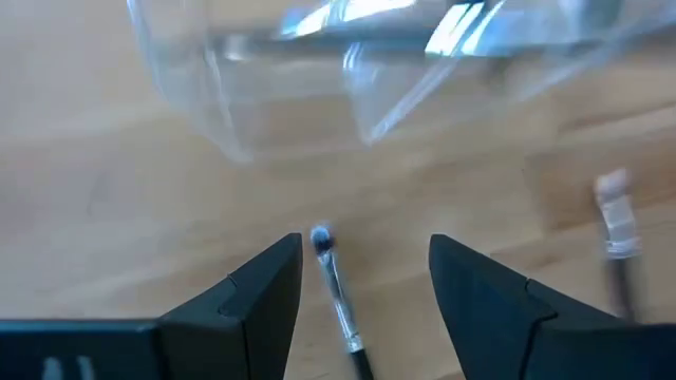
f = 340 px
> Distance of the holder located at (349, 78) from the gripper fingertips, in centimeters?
Around 7.5cm to the holder located at (349, 78).
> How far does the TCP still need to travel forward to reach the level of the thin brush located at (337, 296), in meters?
0.019m more.
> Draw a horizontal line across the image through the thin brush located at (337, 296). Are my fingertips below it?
No.
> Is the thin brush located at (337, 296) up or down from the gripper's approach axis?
Go down.
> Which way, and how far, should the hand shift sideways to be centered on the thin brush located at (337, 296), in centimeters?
That's 1.1cm left.
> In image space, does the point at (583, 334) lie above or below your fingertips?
The point at (583, 334) appears below the fingertips in the picture.
